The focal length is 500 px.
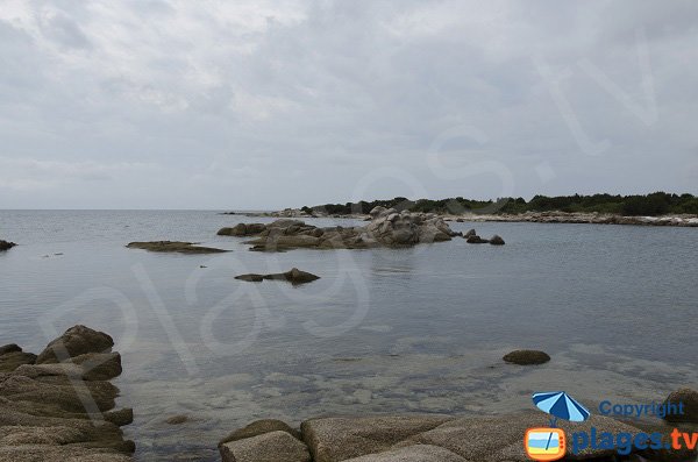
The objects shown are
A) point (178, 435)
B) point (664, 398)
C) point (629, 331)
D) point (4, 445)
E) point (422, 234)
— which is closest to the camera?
point (4, 445)

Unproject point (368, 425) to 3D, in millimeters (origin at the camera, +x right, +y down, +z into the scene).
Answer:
(383, 3879, 10047)

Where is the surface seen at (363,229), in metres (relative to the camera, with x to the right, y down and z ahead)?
(2.15, -0.17, 74.38)

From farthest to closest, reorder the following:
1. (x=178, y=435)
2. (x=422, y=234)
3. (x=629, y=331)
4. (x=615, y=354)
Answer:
(x=422, y=234)
(x=629, y=331)
(x=615, y=354)
(x=178, y=435)

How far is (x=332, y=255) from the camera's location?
184 feet

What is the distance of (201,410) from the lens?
40.6 feet

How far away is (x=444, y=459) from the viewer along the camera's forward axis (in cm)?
820

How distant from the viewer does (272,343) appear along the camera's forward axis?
61.4 feet

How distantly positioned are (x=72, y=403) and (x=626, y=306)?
2556 centimetres

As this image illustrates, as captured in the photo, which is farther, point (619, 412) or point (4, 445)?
point (619, 412)

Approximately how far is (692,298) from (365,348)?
22.0 metres

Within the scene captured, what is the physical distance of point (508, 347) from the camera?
18.0 m

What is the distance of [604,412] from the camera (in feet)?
39.5

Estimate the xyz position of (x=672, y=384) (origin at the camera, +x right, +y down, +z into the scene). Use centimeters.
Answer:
(906, 429, 1407)

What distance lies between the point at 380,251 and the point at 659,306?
1441 inches

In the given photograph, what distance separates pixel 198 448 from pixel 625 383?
455 inches

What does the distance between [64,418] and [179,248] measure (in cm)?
4826

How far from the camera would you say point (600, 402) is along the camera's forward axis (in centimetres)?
1278

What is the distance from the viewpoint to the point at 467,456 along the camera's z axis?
870cm

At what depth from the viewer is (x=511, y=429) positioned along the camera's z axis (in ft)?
31.3

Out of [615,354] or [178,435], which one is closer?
[178,435]

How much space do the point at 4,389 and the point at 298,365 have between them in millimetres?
7752

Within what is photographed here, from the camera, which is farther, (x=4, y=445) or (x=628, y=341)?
(x=628, y=341)
